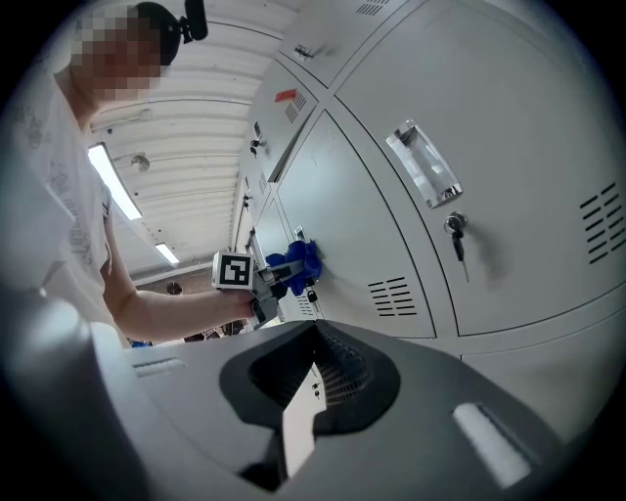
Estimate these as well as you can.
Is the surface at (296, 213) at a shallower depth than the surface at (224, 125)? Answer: Yes.
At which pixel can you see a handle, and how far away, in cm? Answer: (422, 165), 13.2 cm
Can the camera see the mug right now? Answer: No.
